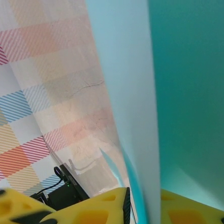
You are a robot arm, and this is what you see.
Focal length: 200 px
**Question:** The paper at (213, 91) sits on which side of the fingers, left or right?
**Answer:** right

